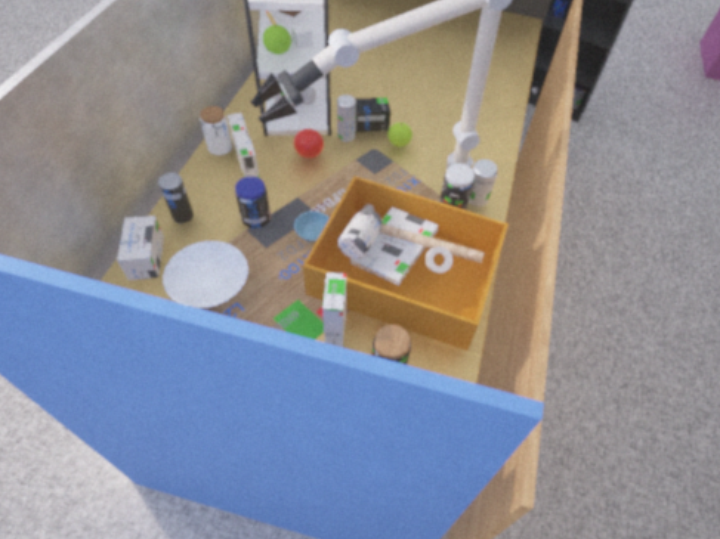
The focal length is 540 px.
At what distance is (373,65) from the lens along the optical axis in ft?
5.96

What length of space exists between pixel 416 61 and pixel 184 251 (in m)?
1.07

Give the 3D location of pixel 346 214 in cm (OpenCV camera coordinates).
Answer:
(-3.3, -14.0, 137.2)

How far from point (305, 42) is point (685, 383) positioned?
6.034 ft

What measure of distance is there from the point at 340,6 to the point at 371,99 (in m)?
0.66

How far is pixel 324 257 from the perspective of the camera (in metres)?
1.30

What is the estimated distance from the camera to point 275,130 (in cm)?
158.4

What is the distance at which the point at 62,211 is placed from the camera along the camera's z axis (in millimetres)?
1163

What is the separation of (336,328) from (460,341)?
282 millimetres

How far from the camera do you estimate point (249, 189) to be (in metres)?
1.30

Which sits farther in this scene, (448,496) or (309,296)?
(309,296)

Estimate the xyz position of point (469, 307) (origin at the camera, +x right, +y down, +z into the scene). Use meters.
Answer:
(0.262, 0.092, 1.266)

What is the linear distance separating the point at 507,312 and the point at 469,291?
39.5 cm

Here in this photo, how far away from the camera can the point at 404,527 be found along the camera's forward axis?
3.971ft

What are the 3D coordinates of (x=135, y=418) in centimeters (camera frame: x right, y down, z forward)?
(-43.1, 28.7, 107.6)

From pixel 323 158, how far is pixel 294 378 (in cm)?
98.0

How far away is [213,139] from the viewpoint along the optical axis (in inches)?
58.60

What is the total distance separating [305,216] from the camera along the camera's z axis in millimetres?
1390

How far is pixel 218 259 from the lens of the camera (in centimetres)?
131.8
